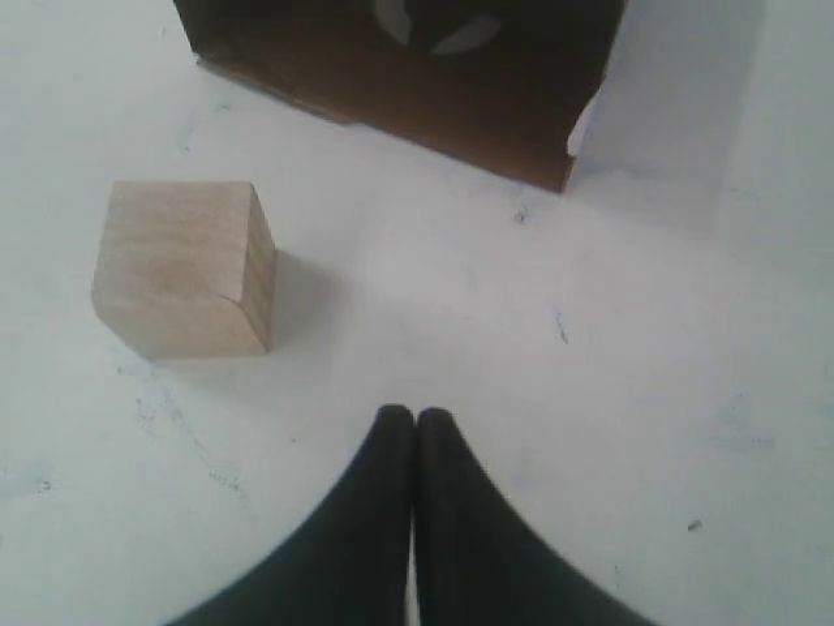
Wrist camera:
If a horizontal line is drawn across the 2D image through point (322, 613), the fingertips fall above it.
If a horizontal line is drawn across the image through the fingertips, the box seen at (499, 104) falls above it.
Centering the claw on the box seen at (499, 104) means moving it 5.1 centimetres to the right and 4.0 centimetres up.
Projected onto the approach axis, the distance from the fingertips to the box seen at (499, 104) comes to 27.5 centimetres.
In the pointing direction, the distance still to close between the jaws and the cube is 13.5 centimetres.
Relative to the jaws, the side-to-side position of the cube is 8.8 centimetres to the left.
